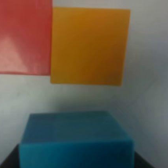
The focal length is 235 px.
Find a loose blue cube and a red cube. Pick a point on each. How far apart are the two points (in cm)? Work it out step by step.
Loose blue cube: at (75, 154), depth ≈ 9.5 cm
Red cube: at (13, 36), depth ≈ 12.8 cm
Offset in the image plane ≈ 6.4 cm
Depth offset = 12.8 − 9.5 = 3.3 cm
Straight-line distance = √(offset in the image plane² + depth offset²) = √(6.4² + 3.3²) = 7.2 cm
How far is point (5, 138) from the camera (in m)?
0.169
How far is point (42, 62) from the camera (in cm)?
12.9
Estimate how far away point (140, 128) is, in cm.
17.3
